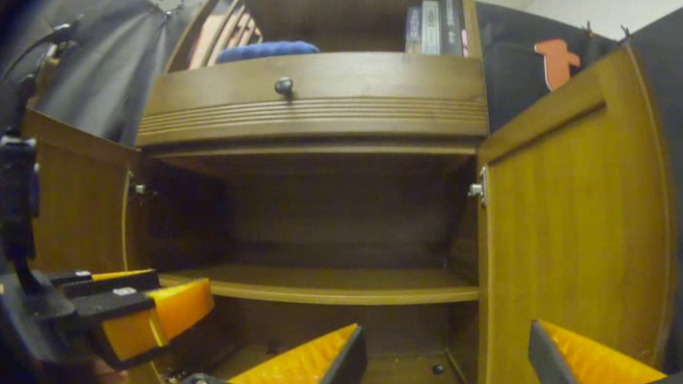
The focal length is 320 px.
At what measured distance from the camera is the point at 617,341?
0.109m

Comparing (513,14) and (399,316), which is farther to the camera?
(513,14)

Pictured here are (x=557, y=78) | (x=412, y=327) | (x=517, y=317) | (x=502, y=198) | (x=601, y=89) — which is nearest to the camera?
(x=601, y=89)

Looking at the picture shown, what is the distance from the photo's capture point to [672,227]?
87 millimetres

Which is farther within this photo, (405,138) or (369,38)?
(369,38)

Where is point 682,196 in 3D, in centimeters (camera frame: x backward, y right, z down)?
(-49.9, 100.1, 0.7)

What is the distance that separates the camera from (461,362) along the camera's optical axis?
19.39 inches

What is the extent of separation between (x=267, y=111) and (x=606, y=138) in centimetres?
39.3

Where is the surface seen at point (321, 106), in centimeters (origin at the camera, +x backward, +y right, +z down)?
(-40.4, -3.2, -12.8)

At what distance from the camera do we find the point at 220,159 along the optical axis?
46.6cm

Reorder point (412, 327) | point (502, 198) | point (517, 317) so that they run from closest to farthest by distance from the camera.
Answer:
point (517, 317) → point (502, 198) → point (412, 327)

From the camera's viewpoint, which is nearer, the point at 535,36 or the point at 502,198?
the point at 502,198

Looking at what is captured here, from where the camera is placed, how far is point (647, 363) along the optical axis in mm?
80

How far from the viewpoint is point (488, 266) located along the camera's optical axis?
0.337 meters

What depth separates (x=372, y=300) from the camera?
0.402m

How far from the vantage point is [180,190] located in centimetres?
61.8

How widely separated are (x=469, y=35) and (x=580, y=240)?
17.73 inches

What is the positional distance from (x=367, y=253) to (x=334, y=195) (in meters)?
0.184

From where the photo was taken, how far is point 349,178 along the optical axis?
776mm

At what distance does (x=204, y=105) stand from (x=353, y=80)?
230mm

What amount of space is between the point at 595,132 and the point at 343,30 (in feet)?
2.937

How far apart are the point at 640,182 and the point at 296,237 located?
0.742 metres

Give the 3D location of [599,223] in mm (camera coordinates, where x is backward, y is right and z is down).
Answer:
(-144, 161, 23)
